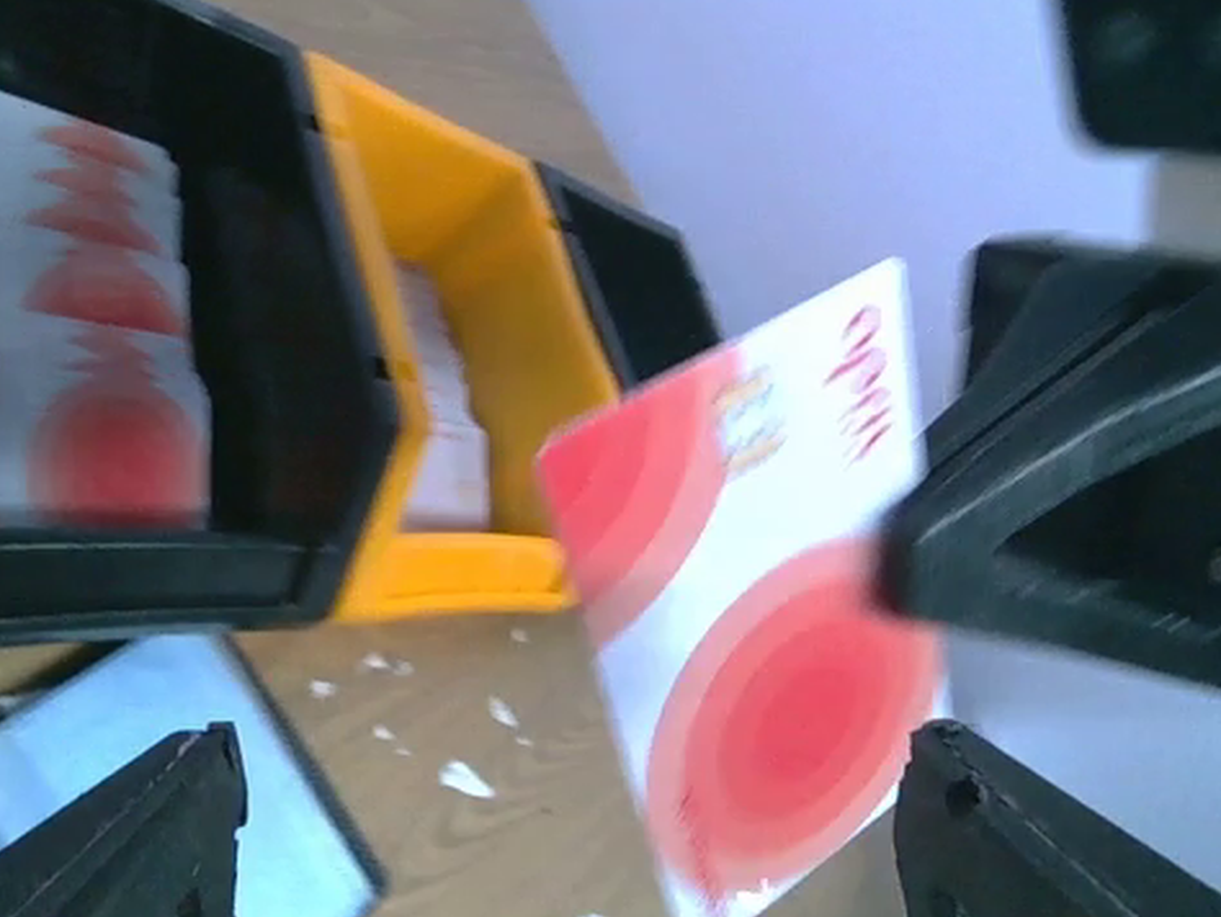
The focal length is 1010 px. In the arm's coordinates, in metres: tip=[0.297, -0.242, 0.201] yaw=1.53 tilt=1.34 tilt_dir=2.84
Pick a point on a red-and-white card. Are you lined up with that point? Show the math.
Red-and-white card: at (719, 503)
Spot straight below the gripper: below the image
Error right in the image: about 0.013 m
Error up in the image: about 0.035 m
Image right, in the arm's axes = (cos(yaw), sin(yaw)) = (cos(1.53), sin(1.53)) = (0.041, 0.999)
Image up, in the arm's axes = (-sin(yaw), cos(yaw)) = (-0.999, 0.041)
Move = error right * image right + error up * image up = 0.013 * (0.041, 0.999) + 0.035 * (-0.999, 0.041) = (-0.034, 0.014) m
New position = tip + move = (0.297, -0.242) + (-0.034, 0.014) = (0.263, -0.228) m
Length of the move = sqrt((-0.034)^2 + 0.014^2) = 0.037 m
Lined up (within 0.02 m)? 0.037 >= 0.02, so no
